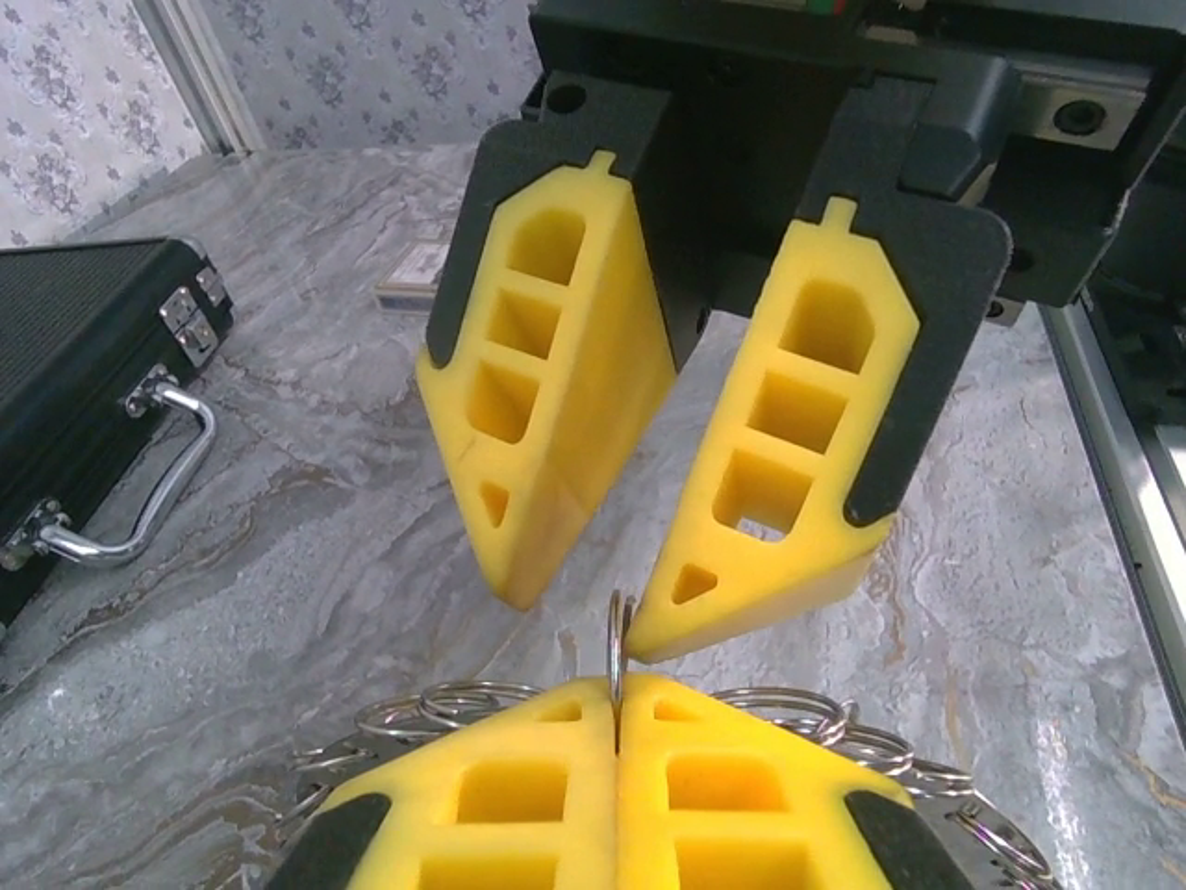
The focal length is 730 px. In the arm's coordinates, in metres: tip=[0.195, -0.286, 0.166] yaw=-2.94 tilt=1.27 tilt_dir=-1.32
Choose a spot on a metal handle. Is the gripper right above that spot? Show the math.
Metal handle: pixel (158, 390)
Where the gripper would land: below the image
Gap right in the image: about -0.253 m
Gap up in the image: about 0.247 m
Image right, in the arm's axes = (cos(yaw), sin(yaw)) = (cos(-2.94), sin(-2.94)) = (-0.980, -0.200)
Image up, in the arm's axes = (-sin(yaw), cos(yaw)) = (0.200, -0.980)
Move = gap right * image right + gap up * image up = -0.253 * (-0.980, -0.200) + 0.247 * (0.200, -0.980) = (0.297, -0.191) m
Goal = tip + move = (0.195, -0.286) + (0.297, -0.191) = (0.492, -0.477) m
Distance to move = sqrt(0.297^2 + (-0.191)^2) = 0.353 m
Lined up (within 0.02 m)? 0.353 >= 0.02, so no
